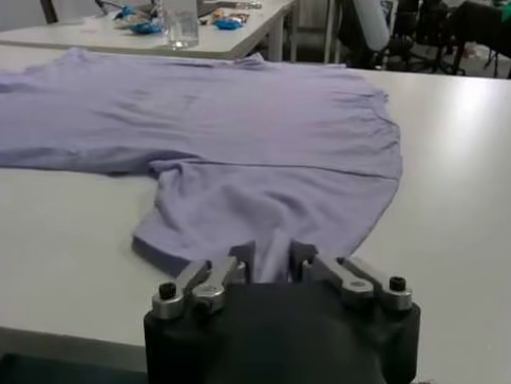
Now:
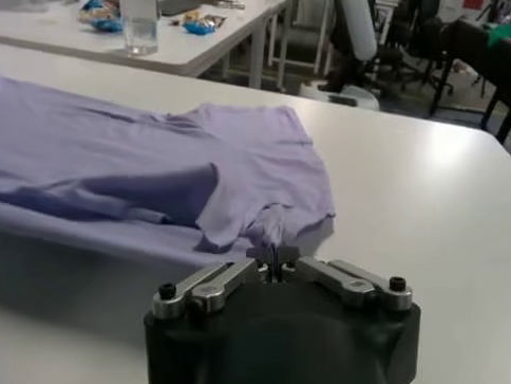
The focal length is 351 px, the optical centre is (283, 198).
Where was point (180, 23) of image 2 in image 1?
[207, 23]
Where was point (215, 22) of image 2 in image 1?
[242, 18]
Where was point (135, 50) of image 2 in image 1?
[178, 44]
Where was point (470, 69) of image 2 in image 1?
[481, 51]
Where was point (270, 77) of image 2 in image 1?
hidden
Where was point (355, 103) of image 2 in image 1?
hidden
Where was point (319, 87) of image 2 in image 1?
hidden
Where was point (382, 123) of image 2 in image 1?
[434, 84]
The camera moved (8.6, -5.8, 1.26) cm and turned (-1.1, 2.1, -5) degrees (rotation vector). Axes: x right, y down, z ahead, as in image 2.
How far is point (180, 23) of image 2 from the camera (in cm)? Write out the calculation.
Match in image 1: (207, 23)
Lens distortion: small
Corrected for the turn = (207, 23) rotated by (1.1, -2.1, 5) degrees = (209, 6)
Shift in x = 209 − 180 = 29 px
Pixels from centre = 209 − 283 = -74 px
Depth = (focal length × move right − pixels from centre × move ahead) / shift = (351 × 8.6 − (-74) × 1.26) / 29 = (3018.6 − (-93.24)) / 29 = 3111.84 / 29 = 107.3 cm
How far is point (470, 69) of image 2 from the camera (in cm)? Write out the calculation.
Match in image 1: (481, 51)
Lens distortion: small
Corrected for the turn = (481, 51) rotated by (1.1, -2.1, 5) degrees = (478, 63)
Shift in x = 478 − 470 = 8 px, too small to triangulate
Depth ≈ 448.8 cm
